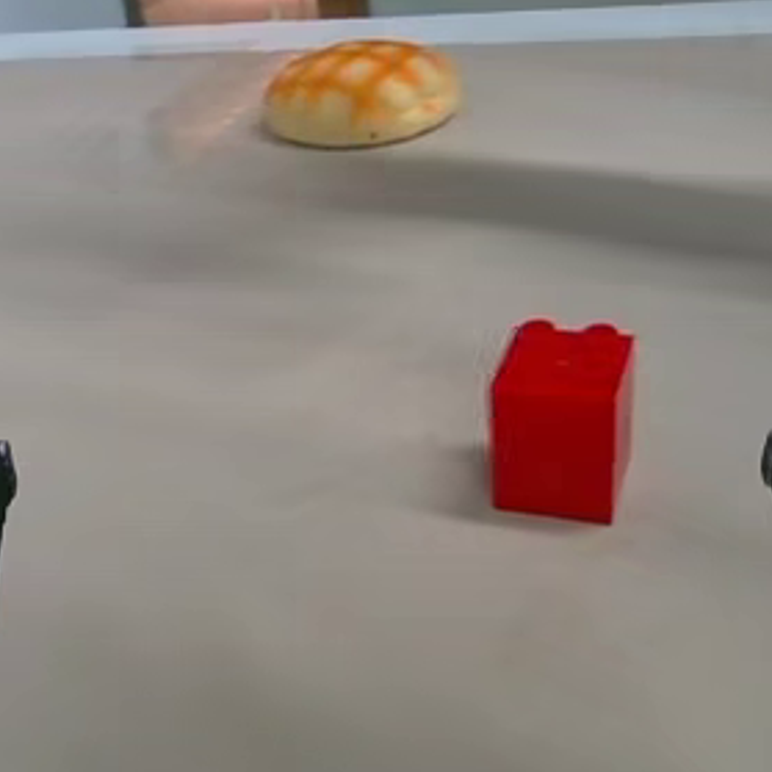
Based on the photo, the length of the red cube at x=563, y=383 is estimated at 2 inches.
